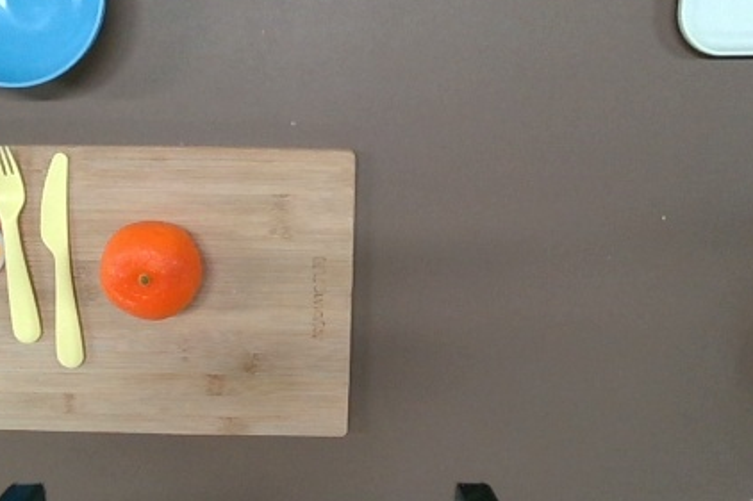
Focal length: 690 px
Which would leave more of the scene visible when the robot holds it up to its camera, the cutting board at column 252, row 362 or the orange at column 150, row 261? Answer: The orange
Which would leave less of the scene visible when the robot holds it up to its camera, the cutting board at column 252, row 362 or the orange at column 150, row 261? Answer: The cutting board
